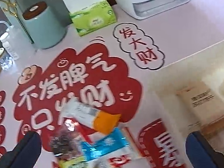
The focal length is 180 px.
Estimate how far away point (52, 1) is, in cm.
57.3
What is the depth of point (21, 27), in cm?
51.2
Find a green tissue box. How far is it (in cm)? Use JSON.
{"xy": [90, 16], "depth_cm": 51.5}
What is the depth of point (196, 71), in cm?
32.1
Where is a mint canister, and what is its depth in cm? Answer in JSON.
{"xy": [43, 25], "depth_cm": 50.1}
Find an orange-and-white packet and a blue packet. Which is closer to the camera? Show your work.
Orange-and-white packet: pixel (95, 115), depth ~ 34.7 cm
Blue packet: pixel (109, 144), depth ~ 28.5 cm
Depths: 28.5 < 34.7
Answer: blue packet
